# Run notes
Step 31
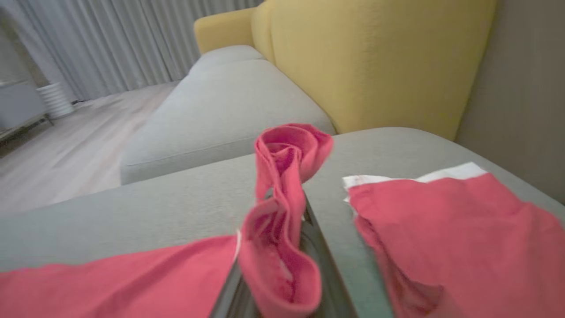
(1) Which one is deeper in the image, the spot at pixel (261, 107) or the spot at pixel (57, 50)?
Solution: The spot at pixel (57, 50)
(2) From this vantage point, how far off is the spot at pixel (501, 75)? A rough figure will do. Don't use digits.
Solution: Forty-five centimetres
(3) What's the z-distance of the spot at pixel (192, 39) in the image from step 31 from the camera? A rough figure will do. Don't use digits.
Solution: Two hundred ninety-four centimetres
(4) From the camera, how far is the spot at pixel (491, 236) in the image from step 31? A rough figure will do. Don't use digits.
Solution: Sixteen centimetres
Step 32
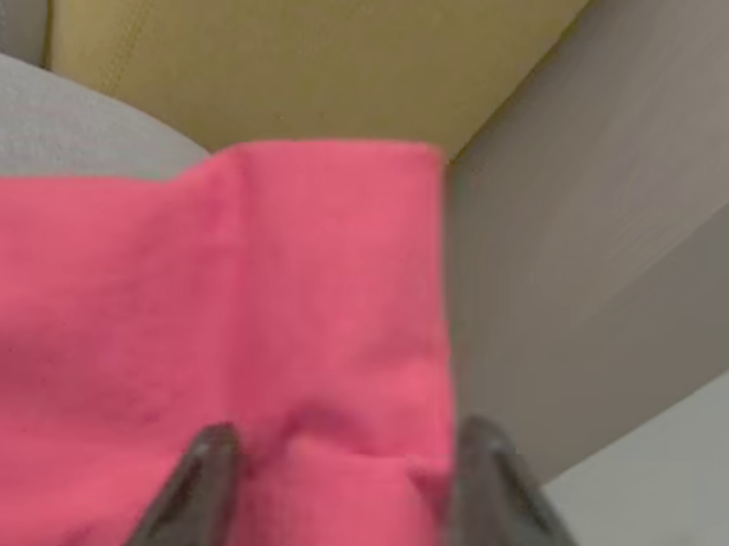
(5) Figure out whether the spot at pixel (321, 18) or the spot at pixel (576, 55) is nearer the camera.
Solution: The spot at pixel (321, 18)
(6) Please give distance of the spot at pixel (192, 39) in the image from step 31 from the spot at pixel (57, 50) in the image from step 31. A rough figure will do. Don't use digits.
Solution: One hundred seventy-four centimetres
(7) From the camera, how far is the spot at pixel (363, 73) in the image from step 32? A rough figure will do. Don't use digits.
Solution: Fifty-one centimetres
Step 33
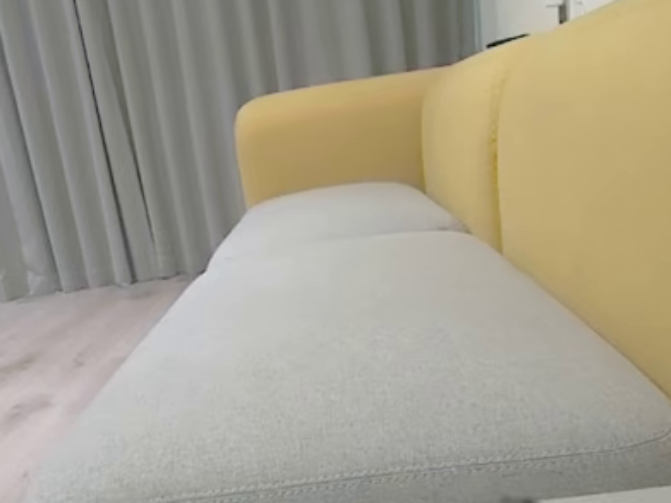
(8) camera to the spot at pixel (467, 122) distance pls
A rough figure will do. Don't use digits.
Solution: One hundred eighty-eight centimetres
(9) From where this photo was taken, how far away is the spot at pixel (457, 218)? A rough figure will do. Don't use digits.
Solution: One hundred ninety-nine centimetres
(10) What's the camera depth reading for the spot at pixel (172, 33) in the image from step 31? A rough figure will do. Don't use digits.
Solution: Two hundred eighty-six centimetres
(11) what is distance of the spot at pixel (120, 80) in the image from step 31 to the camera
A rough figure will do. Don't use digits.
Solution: Three hundred one centimetres
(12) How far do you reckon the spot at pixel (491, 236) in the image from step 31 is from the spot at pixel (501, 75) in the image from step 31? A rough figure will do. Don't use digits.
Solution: Fifty centimetres
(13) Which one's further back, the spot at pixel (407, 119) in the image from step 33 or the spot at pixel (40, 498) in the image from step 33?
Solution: The spot at pixel (407, 119) in the image from step 33
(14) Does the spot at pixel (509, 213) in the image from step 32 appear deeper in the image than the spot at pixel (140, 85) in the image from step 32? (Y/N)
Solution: Y
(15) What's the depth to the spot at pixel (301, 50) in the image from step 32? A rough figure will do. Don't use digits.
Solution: Forty-eight centimetres
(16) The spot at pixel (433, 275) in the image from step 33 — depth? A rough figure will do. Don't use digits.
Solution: One hundred eighteen centimetres
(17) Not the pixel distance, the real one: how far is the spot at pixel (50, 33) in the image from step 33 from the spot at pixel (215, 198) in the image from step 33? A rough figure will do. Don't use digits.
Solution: Ninety-one centimetres
